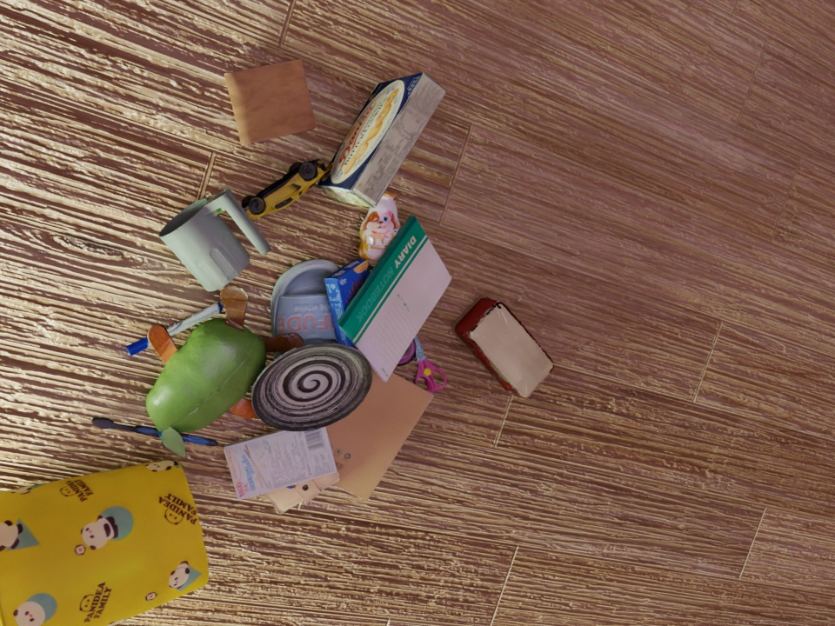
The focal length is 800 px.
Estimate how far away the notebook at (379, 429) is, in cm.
126.4
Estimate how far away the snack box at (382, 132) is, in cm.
110.3
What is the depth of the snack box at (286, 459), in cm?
121.0
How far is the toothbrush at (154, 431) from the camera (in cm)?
116.7
